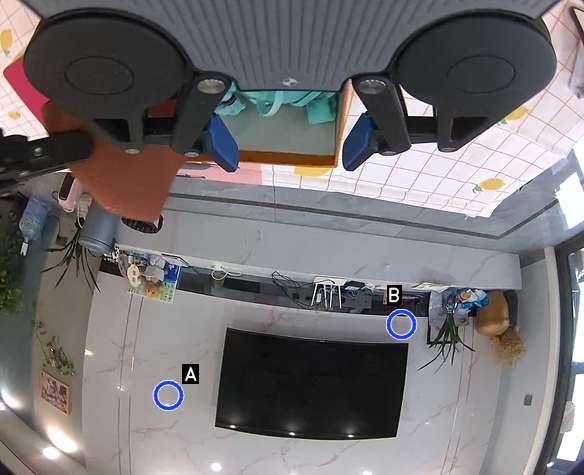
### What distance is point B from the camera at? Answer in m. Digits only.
1.74

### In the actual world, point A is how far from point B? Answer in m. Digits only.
1.70

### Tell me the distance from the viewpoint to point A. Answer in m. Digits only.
1.47

